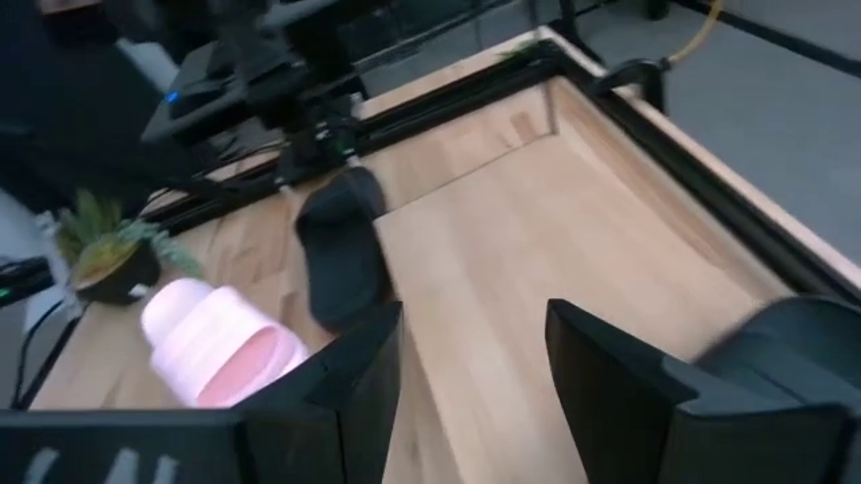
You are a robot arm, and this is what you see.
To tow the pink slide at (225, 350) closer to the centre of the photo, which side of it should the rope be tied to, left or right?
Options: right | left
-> right
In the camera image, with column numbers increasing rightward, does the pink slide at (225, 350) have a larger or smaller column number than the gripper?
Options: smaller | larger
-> smaller
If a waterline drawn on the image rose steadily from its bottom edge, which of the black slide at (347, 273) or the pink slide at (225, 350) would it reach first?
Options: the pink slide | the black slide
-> the pink slide
